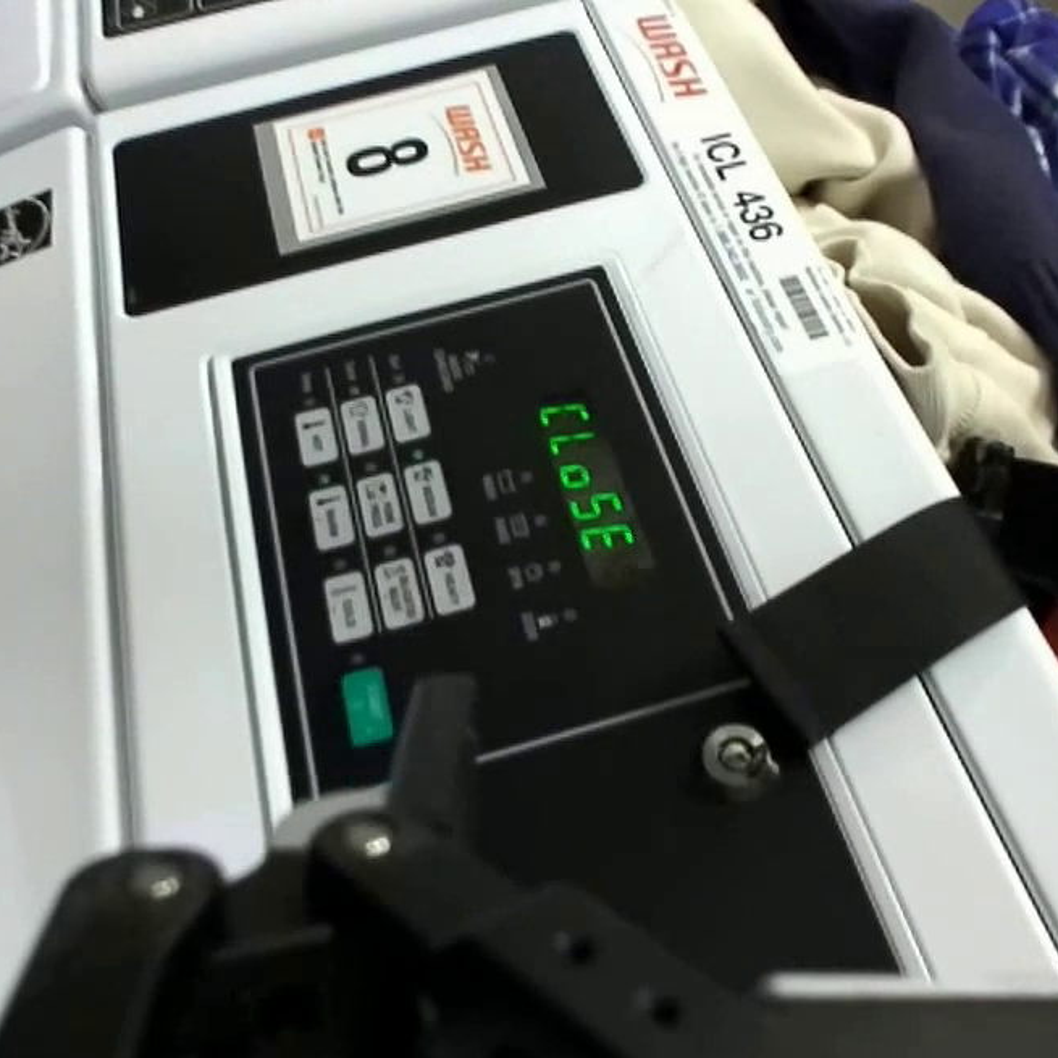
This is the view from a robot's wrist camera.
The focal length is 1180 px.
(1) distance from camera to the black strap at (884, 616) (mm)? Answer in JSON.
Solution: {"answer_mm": 325}
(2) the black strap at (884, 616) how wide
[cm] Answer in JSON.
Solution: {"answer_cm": 3.9}
